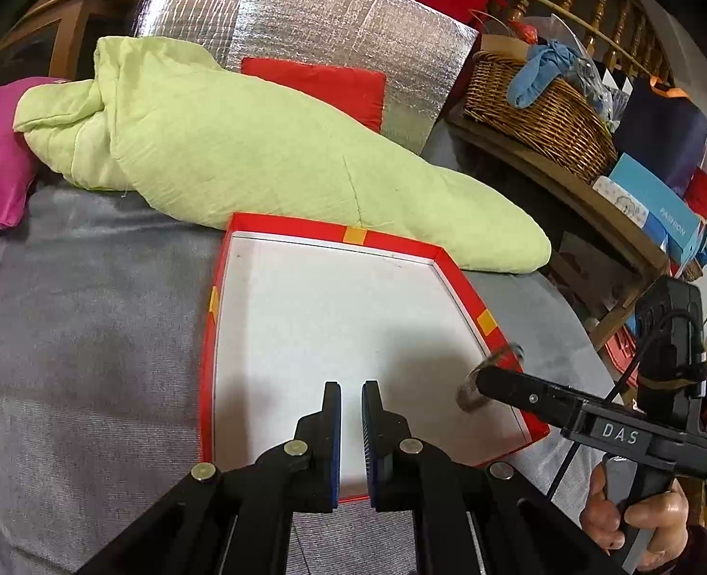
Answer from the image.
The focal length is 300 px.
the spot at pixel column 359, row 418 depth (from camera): 19 cm
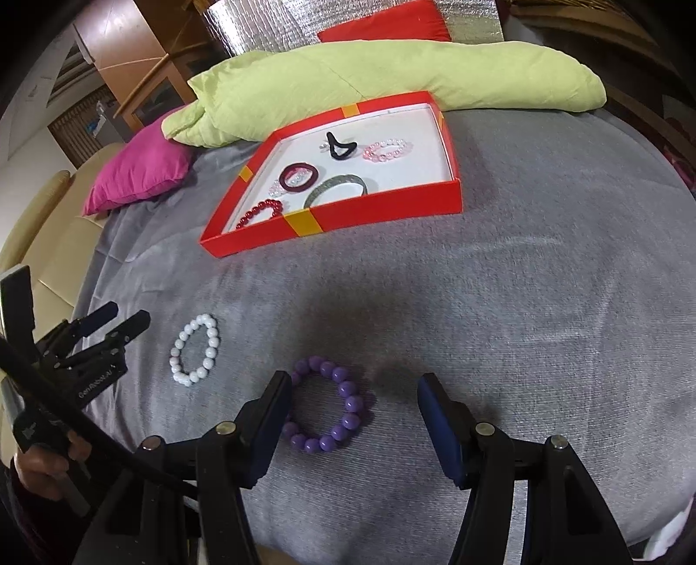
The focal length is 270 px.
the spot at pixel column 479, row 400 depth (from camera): 12 cm
